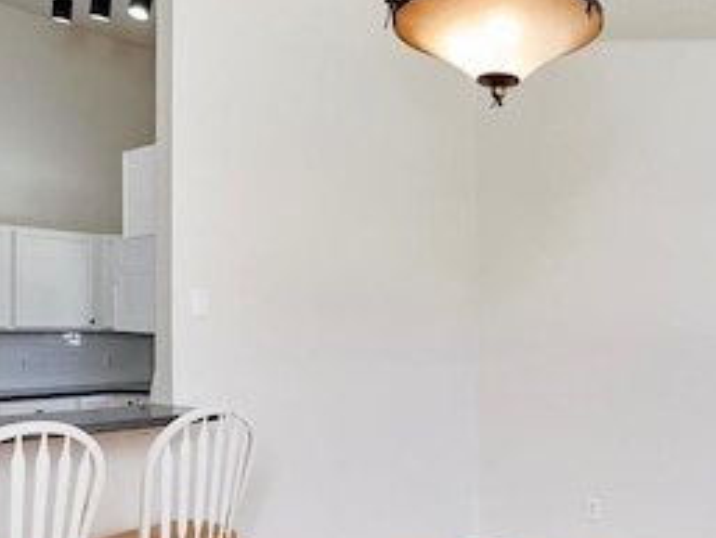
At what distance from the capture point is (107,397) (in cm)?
575

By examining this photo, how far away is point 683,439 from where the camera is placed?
12.2 feet

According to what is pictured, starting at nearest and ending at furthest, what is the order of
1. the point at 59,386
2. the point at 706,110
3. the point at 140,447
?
the point at 140,447 → the point at 706,110 → the point at 59,386

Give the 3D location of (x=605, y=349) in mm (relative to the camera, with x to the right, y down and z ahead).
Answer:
(1314, 426, 4039)

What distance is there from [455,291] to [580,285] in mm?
720

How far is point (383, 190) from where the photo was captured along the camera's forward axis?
13.4 feet

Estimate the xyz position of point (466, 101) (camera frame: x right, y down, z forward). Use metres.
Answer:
(0.65, -0.94, 4.63)

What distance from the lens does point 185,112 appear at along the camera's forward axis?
3.29 metres

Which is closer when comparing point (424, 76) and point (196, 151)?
point (196, 151)

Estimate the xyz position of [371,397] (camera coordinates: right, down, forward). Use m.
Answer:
(0.09, 0.64, 3.97)

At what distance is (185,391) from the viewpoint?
321cm

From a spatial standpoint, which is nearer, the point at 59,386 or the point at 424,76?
the point at 424,76

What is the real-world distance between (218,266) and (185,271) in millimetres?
155

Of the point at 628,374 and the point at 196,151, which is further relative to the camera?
the point at 628,374

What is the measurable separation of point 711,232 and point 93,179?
4.18m

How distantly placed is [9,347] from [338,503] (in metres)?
2.80

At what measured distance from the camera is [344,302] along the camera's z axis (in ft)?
12.7

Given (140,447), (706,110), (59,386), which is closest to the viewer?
(140,447)

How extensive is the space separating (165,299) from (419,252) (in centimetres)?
150

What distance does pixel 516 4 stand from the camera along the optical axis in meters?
2.06

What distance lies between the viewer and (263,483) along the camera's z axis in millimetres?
3466

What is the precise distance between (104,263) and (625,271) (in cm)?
340

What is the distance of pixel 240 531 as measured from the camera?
11.1 feet
